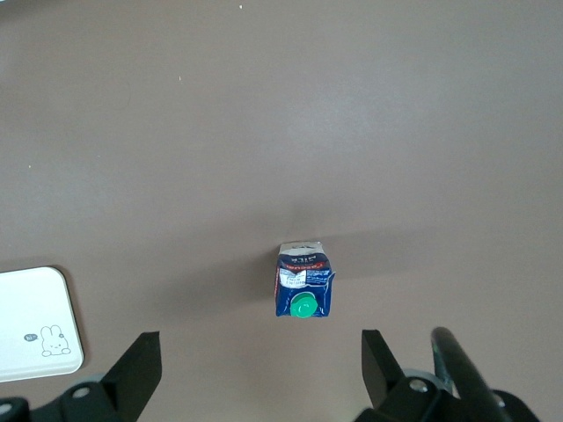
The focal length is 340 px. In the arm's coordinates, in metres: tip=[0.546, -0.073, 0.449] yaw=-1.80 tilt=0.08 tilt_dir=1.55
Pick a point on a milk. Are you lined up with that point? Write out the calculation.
Milk: at (303, 280)
Going straight down, the gripper lands at: (294, 212)
Offset right in the image ~ 0.017 m
Offset up in the image ~ -0.059 m
Image right, in the arm's axes = (cos(yaw), sin(yaw)) = (cos(-1.80), sin(-1.80)) = (-0.227, -0.974)
Image up, in the arm's axes = (-sin(yaw), cos(yaw)) = (0.974, -0.227)
Move = offset right * image right + offset up * image up = 0.017 * (-0.227, -0.974) + (-0.059) * (0.974, -0.227) = (-0.061, -0.003) m
Target = tip + move = (0.546, -0.073) + (-0.061, -0.003) = (0.485, -0.076) m
Distance to move = sqrt((-0.061)**2 + (-0.003)**2) = 0.061 m
Lined up (within 0.02 m)? 0.061 >= 0.02, so no
